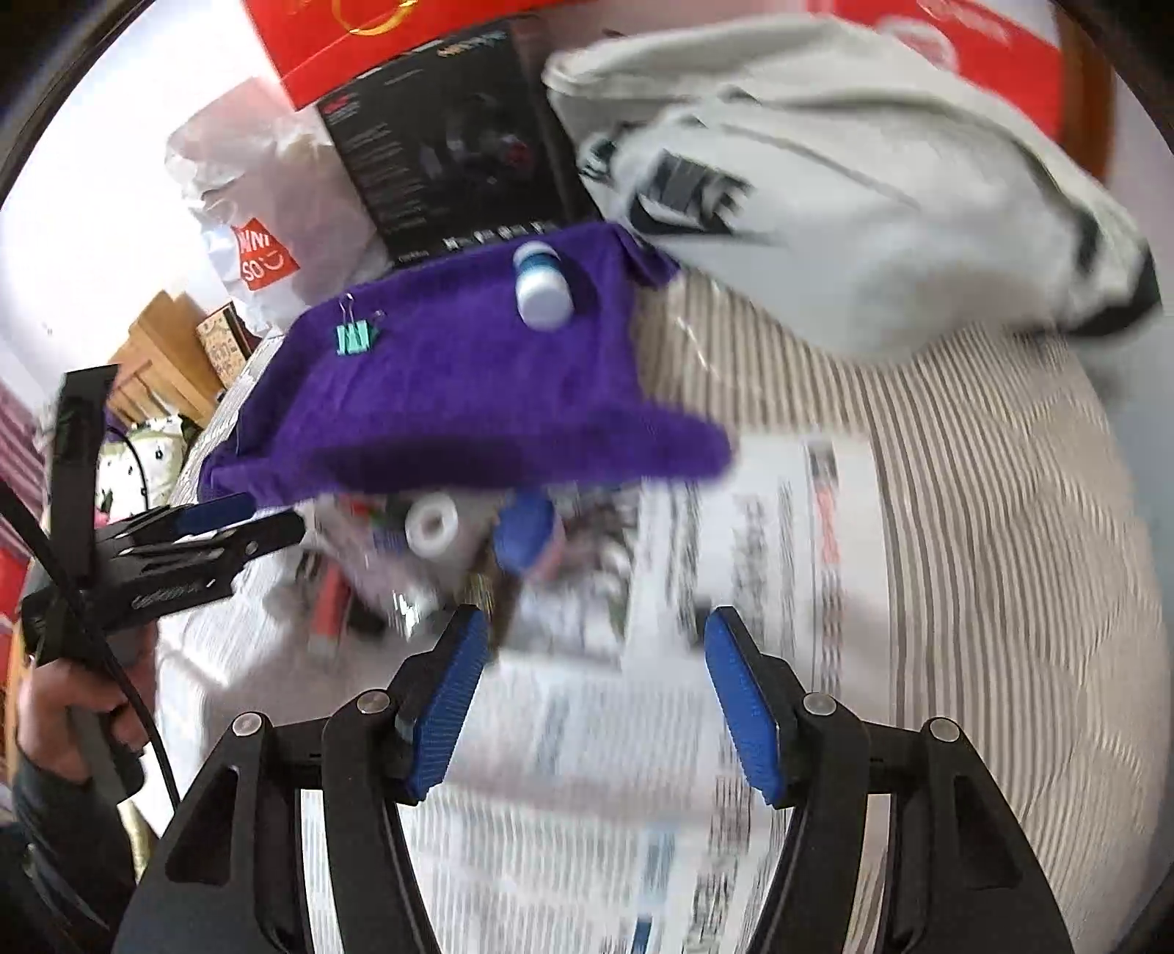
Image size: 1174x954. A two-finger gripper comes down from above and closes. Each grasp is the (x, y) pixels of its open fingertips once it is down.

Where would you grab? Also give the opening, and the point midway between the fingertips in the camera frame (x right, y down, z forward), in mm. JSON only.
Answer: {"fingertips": [[498, 598], [580, 503]], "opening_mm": 59, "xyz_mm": [-26, 23, 205]}

